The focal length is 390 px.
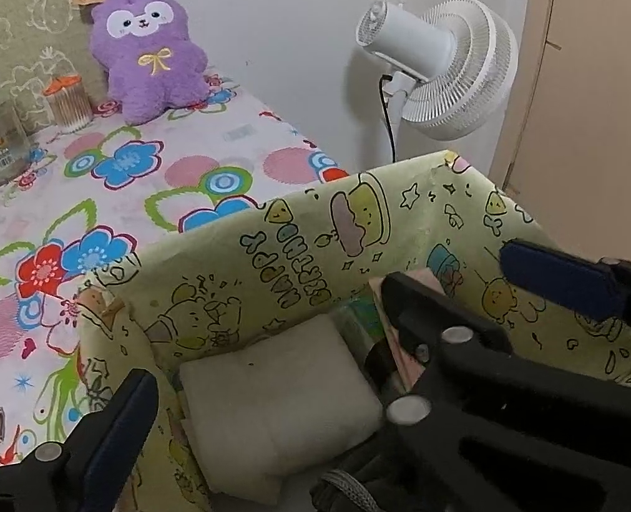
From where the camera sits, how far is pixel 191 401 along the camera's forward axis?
6.56 inches

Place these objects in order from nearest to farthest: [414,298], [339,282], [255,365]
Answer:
1. [414,298]
2. [255,365]
3. [339,282]

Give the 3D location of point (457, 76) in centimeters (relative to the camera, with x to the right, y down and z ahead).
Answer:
(23.8, -29.5, 55.3)

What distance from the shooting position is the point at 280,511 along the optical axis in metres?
0.151

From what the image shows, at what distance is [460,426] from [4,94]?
1.745 ft

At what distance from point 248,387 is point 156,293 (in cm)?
6.2

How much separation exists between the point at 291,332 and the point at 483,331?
12.8 cm

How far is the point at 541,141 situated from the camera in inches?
37.83

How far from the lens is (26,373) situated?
201 mm

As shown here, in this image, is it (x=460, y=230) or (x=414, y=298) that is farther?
(x=460, y=230)

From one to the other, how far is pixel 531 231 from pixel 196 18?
22.69 inches

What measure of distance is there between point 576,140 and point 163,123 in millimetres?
1008

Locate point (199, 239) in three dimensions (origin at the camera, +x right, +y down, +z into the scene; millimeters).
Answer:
(-46, -7, 149)

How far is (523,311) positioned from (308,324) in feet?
0.368

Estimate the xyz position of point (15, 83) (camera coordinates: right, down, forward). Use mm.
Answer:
(-433, -265, 396)

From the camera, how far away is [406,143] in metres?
0.968

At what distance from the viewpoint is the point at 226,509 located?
5.81 inches

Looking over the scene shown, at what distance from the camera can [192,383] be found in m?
0.174

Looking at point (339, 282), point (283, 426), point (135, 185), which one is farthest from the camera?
point (135, 185)

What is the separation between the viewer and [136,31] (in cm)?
38.4

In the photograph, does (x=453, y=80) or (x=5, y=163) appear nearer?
(x=5, y=163)

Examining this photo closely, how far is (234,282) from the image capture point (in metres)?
0.168

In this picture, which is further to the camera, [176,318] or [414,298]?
[176,318]
